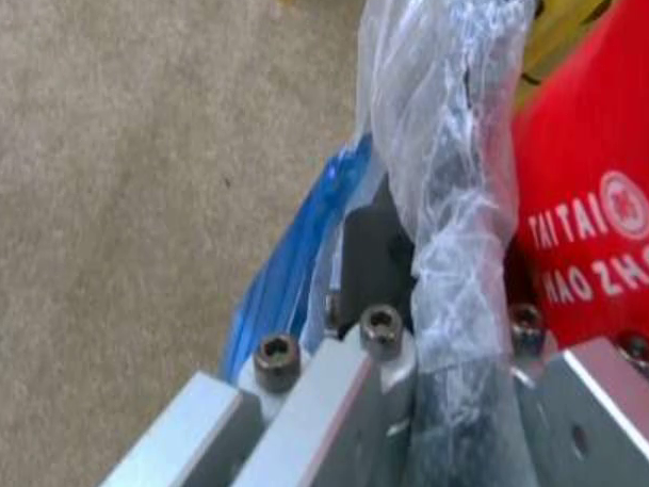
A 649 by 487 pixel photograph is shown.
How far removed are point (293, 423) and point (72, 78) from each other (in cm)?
49.9

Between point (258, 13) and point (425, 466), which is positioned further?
point (258, 13)

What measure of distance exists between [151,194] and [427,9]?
0.408m

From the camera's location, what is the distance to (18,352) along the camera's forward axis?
0.407m

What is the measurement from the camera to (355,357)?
0.090 metres

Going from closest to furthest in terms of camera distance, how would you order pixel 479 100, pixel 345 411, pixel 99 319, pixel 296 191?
1. pixel 345 411
2. pixel 479 100
3. pixel 99 319
4. pixel 296 191

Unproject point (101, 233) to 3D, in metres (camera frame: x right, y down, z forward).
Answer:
(-0.184, -0.007, 0.455)

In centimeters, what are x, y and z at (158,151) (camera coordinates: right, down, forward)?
(-15.2, -6.4, 49.8)

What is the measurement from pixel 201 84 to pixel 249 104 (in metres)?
0.050

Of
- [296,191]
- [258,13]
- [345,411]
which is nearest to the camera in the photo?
[345,411]

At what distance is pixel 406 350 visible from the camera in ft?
0.330

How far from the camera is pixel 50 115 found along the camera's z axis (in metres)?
0.482

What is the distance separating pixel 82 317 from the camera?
1.402ft

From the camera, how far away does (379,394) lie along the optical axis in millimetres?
93

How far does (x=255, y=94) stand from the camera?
0.554 meters

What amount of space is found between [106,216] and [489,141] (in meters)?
0.417

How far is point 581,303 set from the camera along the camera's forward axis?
11.7cm

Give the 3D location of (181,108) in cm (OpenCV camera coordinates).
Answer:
(-13.8, -10.0, 52.2)

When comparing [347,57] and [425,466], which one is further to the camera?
[347,57]

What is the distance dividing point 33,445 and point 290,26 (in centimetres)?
40.1

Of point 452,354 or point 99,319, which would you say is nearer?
point 452,354

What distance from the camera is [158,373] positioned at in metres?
0.426

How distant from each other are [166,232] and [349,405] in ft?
1.360
